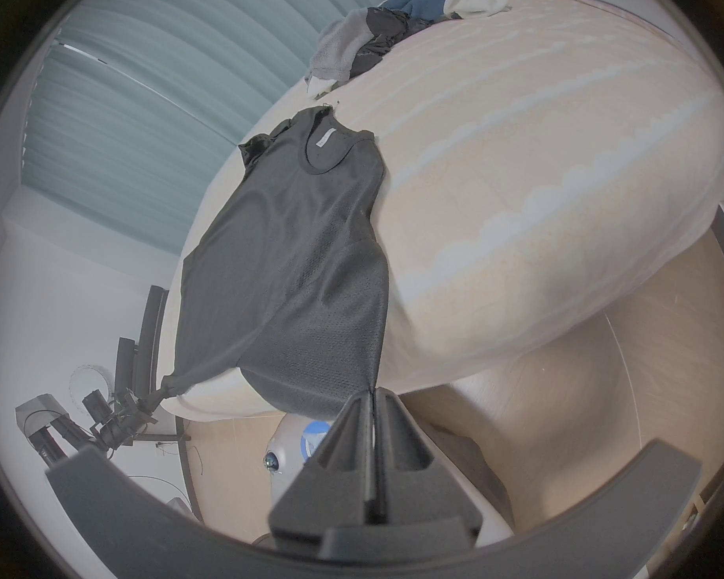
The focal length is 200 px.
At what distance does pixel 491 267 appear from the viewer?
0.301ft

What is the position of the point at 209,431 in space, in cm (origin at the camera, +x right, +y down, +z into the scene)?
(-111.1, 103.2, 109.6)

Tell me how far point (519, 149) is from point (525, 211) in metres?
0.05

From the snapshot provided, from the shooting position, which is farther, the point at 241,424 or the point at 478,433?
the point at 241,424

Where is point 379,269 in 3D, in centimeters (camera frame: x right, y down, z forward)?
(1.0, -1.1, 11.8)

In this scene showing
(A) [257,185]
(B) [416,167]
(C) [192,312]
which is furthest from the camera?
(C) [192,312]

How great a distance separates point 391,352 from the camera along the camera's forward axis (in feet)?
0.41

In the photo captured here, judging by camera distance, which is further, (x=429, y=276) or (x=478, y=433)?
(x=478, y=433)

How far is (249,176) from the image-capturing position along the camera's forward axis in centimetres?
37.9

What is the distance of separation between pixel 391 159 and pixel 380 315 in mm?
126

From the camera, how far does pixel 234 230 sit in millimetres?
316

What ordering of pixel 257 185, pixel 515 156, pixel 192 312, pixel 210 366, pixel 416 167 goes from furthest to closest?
pixel 192 312 > pixel 257 185 > pixel 210 366 > pixel 416 167 > pixel 515 156

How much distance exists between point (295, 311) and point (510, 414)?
495 millimetres

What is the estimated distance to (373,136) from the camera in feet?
0.56

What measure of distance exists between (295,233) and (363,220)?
0.09 meters

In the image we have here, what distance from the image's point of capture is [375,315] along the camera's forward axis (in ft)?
0.37

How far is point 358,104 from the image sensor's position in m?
0.22

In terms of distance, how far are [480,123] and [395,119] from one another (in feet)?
0.30

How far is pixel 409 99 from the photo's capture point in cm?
16.4

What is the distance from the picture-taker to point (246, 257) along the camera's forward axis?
25.2cm

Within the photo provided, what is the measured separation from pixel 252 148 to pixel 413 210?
0.44m

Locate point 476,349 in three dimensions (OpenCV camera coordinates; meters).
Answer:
(0.071, 0.038, 0.115)

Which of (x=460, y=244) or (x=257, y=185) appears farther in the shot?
(x=257, y=185)
